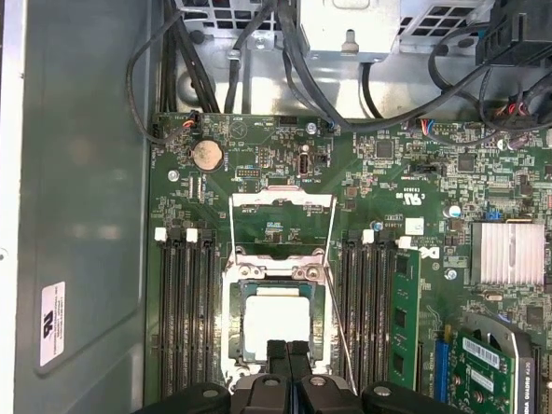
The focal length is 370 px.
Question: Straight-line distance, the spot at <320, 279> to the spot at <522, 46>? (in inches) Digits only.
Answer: 6.9

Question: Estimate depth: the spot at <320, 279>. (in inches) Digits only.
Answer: 9.9

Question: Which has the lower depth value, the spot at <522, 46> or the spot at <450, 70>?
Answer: spot at <522, 46>

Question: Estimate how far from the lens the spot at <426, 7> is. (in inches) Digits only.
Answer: 9.2

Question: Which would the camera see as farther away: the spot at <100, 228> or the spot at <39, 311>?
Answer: spot at <100, 228>

